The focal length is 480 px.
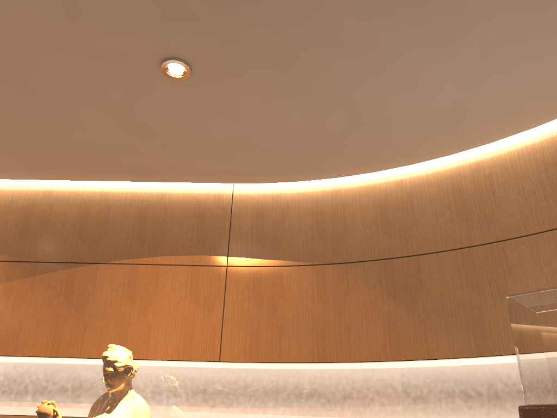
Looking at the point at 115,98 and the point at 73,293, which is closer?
the point at 115,98

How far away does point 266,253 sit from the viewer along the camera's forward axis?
3.93 meters

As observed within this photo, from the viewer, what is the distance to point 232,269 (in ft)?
12.8

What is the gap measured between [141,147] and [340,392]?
2.30 metres

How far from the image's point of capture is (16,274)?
3.90 m

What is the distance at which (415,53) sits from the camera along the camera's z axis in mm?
2715

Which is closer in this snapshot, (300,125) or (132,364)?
(132,364)

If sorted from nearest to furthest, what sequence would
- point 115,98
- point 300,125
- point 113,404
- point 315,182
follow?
point 113,404 < point 115,98 < point 300,125 < point 315,182

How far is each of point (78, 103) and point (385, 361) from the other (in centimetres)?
273

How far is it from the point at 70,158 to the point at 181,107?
47.8 inches

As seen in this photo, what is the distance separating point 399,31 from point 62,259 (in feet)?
10.2

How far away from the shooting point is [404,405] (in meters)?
3.19

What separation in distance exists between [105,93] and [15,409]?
2.34 m

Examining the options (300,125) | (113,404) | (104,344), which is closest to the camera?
(113,404)

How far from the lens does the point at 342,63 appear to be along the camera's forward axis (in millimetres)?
2802

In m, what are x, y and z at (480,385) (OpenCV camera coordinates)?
(1.27, 1.10, 3.03)

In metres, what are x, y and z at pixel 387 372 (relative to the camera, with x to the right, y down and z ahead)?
(0.75, 1.12, 3.32)

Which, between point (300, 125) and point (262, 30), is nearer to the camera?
point (262, 30)

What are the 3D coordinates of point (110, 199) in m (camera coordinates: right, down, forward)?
(-1.46, -0.08, 4.19)

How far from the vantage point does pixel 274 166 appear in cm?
386

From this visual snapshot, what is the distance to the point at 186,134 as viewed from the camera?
3.50m

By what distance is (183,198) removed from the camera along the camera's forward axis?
418 cm

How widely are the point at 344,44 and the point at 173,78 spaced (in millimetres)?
1040
